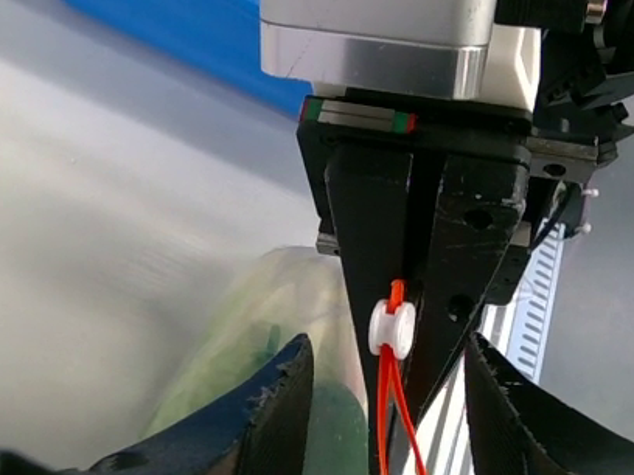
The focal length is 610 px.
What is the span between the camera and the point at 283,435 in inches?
4.21

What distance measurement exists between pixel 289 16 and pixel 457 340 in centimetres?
11.2

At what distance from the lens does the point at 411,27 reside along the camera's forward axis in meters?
0.110

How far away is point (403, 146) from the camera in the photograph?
159 millimetres

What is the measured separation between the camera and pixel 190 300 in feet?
1.390

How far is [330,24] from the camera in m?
0.113

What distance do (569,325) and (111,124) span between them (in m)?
0.420

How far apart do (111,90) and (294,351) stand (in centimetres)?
37.4

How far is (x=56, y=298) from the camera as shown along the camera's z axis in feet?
1.296

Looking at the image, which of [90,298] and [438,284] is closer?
[438,284]

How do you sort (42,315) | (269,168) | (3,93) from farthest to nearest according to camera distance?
(269,168) → (3,93) → (42,315)

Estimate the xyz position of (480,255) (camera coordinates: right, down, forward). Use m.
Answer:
(0.045, 0.005, 0.162)

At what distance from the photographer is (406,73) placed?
0.115 metres

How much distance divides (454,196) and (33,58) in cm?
38.5

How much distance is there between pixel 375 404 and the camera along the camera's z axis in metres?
0.192

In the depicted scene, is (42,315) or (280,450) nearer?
(280,450)

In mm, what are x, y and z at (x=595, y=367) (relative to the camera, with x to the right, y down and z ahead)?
(261, 121, 535)

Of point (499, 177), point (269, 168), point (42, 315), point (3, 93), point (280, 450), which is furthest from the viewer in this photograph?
point (269, 168)

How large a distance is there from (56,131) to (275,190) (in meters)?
0.152

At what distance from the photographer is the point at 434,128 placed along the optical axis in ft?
0.527

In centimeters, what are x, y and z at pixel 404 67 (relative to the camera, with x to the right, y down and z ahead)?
(1.7, -3.2, 11.5)

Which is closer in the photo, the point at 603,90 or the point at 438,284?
the point at 438,284

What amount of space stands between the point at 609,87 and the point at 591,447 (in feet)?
0.719
